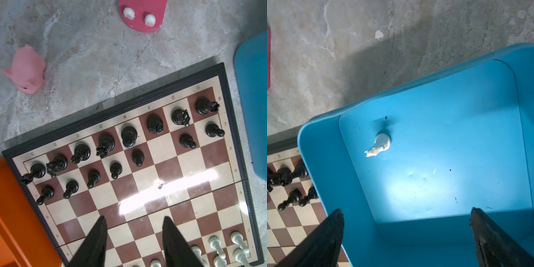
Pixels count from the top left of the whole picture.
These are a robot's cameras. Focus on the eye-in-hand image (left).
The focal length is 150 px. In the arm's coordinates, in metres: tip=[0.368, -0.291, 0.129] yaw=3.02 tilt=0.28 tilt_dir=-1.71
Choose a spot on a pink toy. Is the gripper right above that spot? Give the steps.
Pink toy: at (27, 69)
Spot straight below the gripper: (132, 163)
Offset right in the image: about -0.110 m
Offset up in the image: about 0.104 m
Image right, in the arm's axes = (cos(yaw), sin(yaw)) = (cos(3.02), sin(3.02)) = (-0.993, 0.121)
Image up, in the arm's axes = (-sin(yaw), cos(yaw)) = (-0.121, -0.993)
Move = offset right * image right + offset up * image up = -0.110 * (-0.993, 0.121) + 0.104 * (-0.121, -0.993) = (0.097, -0.117) m
New position = tip + move = (0.368, -0.291) + (0.097, -0.117) = (0.465, -0.408) m
Distance to move = sqrt(0.097^2 + (-0.117)^2) = 0.152 m
Lined up (within 0.02 m)? 0.152 >= 0.02, so no
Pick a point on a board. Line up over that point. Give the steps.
Board: at (210, 208)
Spot straight below the gripper: (132, 163)
Offset right in the image: about 0.109 m
Offset up in the image: about -0.063 m
Image right, in the arm's axes = (cos(yaw), sin(yaw)) = (cos(3.02), sin(3.02)) = (-0.993, 0.121)
Image up, in the arm's axes = (-sin(yaw), cos(yaw)) = (-0.121, -0.993)
Move = offset right * image right + offset up * image up = 0.109 * (-0.993, 0.121) + (-0.063) * (-0.121, -0.993) = (-0.101, 0.076) m
New position = tip + move = (0.368, -0.291) + (-0.101, 0.076) = (0.267, -0.215) m
Distance to move = sqrt((-0.101)^2 + 0.076^2) = 0.126 m
Already lined up (within 0.02 m)? 0.126 >= 0.02, so no
